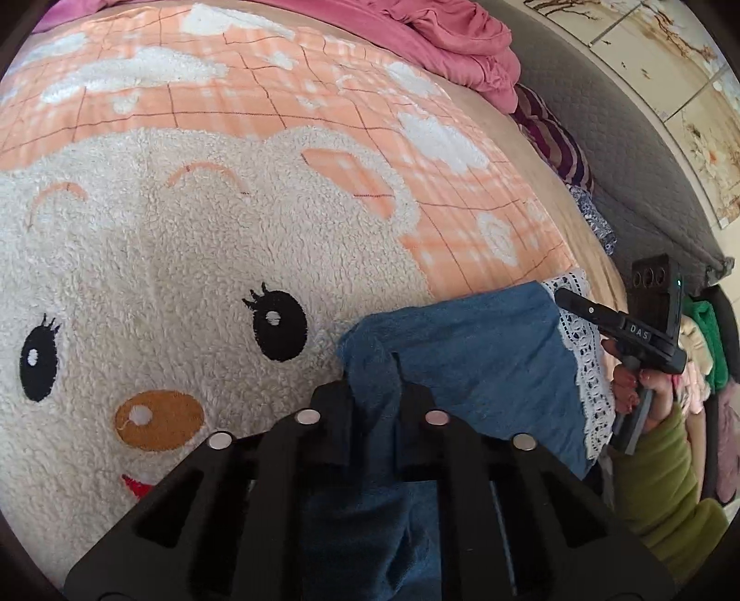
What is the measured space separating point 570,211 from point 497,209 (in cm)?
51.5

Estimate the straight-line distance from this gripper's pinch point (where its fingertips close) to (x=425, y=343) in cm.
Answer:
3.0

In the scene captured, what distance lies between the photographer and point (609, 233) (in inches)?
31.99

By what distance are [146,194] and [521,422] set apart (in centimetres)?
25.6

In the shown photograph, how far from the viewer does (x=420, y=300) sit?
16.5cm

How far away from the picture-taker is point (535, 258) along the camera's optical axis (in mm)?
291

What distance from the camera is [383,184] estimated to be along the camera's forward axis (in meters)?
0.192

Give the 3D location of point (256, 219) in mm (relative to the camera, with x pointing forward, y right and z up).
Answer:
(131, -56, 38)

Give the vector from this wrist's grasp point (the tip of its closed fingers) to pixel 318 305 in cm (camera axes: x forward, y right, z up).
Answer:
(0.2, -2.3, 3.0)

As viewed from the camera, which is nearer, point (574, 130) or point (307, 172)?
point (307, 172)

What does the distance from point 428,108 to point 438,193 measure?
0.194 metres

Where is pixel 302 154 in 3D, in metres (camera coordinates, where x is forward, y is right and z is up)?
(0.165, -0.043, 0.091)

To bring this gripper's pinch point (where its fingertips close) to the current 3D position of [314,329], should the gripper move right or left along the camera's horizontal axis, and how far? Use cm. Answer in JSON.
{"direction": "left", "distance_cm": 2.4}

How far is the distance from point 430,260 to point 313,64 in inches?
9.42

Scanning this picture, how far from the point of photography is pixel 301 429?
7.1 cm

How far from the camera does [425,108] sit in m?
0.316

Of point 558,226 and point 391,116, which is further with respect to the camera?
point 558,226

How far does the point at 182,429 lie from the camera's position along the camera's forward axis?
80 mm

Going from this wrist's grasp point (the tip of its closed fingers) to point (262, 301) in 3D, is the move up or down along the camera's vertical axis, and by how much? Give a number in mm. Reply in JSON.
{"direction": "up", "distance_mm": 32}

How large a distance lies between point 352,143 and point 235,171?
9.7cm

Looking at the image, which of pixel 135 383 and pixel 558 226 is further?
pixel 558 226

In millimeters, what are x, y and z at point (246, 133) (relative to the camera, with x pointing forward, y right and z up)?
(148, -78, 103)

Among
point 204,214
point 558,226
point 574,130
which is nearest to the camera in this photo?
point 204,214

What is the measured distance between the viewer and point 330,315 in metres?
0.134

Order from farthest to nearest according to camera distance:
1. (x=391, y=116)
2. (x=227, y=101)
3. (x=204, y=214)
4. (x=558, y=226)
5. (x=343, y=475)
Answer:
1. (x=558, y=226)
2. (x=391, y=116)
3. (x=227, y=101)
4. (x=204, y=214)
5. (x=343, y=475)

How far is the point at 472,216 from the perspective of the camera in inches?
9.75

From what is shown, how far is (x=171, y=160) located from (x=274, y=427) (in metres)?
0.145
